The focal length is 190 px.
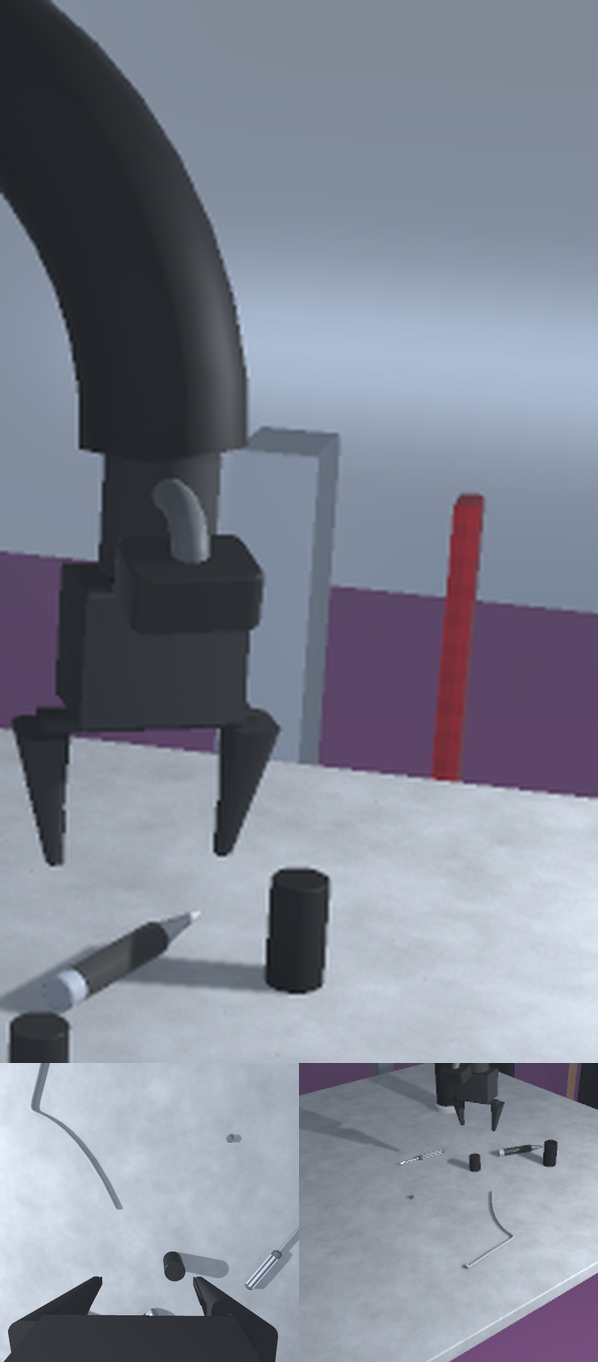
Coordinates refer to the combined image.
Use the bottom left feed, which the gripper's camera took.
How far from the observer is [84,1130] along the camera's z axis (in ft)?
0.825

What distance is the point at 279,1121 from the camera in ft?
0.796

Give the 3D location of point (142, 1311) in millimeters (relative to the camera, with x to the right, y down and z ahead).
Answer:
(-11, 157, 297)

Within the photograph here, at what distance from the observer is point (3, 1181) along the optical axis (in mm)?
267

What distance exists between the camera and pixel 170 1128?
0.248 m

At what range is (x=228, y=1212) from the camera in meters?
0.265

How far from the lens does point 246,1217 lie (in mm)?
266

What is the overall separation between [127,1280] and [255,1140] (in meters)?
0.266

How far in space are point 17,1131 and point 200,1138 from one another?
0.246m

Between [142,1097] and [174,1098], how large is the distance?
41 millimetres

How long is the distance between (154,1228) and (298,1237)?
20.8cm

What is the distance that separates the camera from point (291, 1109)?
24.0cm

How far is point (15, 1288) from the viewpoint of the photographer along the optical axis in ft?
0.970

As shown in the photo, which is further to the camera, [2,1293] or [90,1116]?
[2,1293]

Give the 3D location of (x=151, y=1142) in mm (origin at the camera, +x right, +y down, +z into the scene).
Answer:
(2, -94, 252)

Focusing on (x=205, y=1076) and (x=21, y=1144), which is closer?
(x=205, y=1076)

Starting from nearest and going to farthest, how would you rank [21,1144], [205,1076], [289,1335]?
[205,1076]
[21,1144]
[289,1335]
